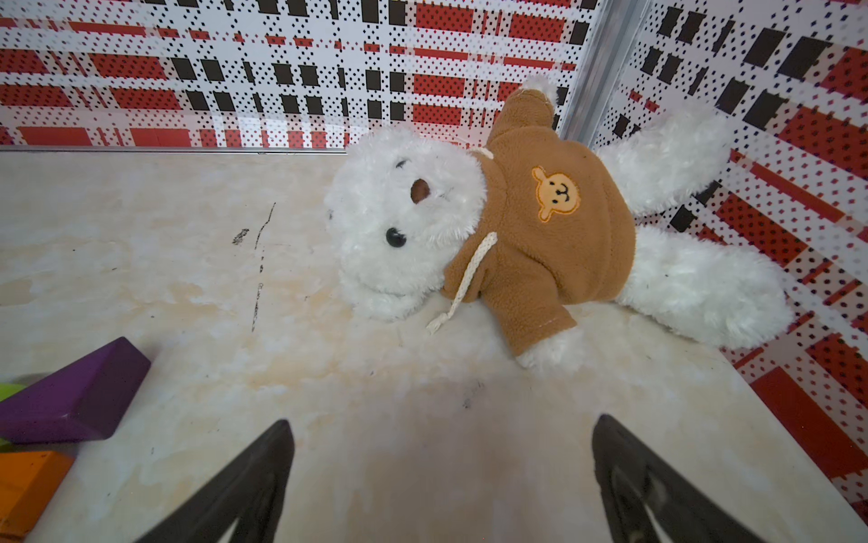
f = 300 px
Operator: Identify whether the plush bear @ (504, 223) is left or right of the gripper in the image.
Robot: right
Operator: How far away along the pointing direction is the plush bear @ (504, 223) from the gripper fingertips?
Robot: 13.3 centimetres
